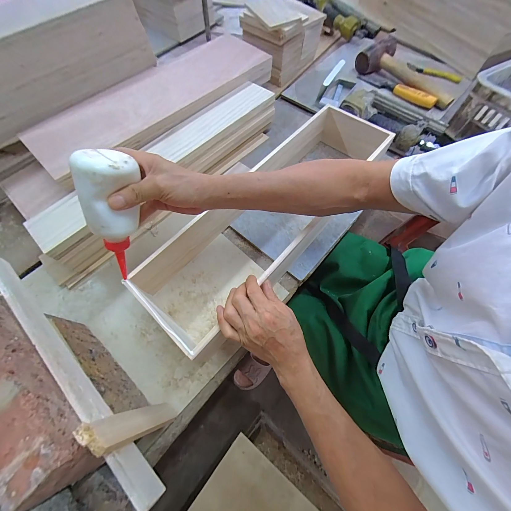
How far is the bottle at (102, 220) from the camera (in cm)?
29.0
